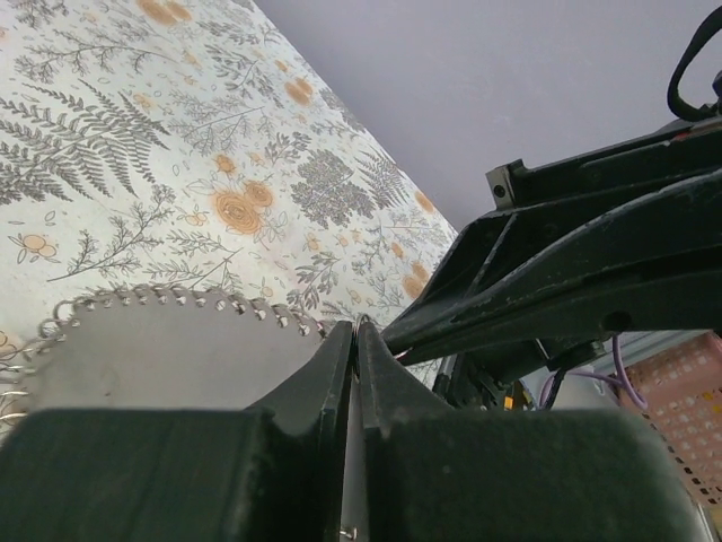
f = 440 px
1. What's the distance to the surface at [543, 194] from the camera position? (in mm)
194 mm
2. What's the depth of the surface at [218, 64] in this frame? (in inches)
18.7 in
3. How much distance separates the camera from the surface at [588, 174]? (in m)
0.166 m
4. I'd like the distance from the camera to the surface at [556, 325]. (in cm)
14.9 cm
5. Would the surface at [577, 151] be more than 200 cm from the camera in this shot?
no
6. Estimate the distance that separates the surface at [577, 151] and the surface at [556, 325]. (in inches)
23.1 in
